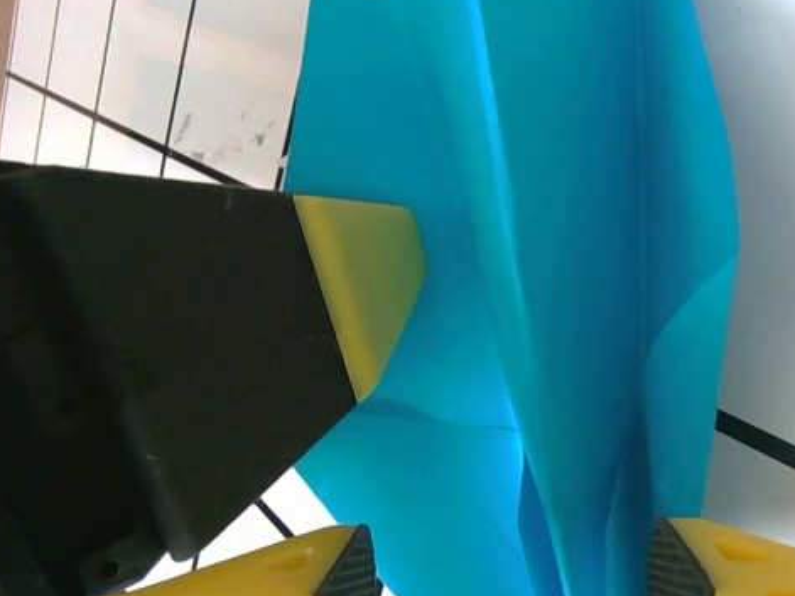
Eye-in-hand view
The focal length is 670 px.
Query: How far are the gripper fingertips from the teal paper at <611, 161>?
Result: 7.4 centimeters.
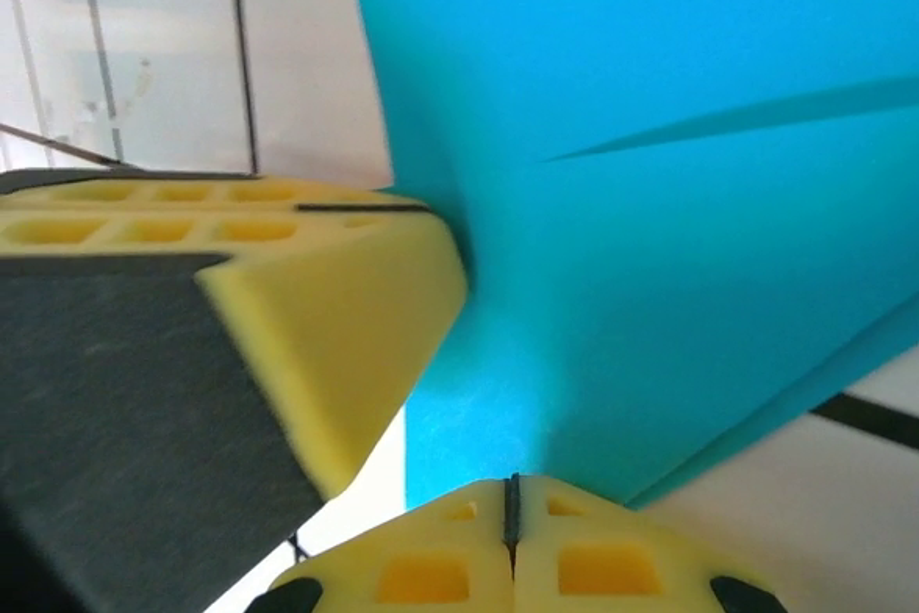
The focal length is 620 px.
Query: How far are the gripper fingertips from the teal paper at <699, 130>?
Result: 6.0 centimeters.
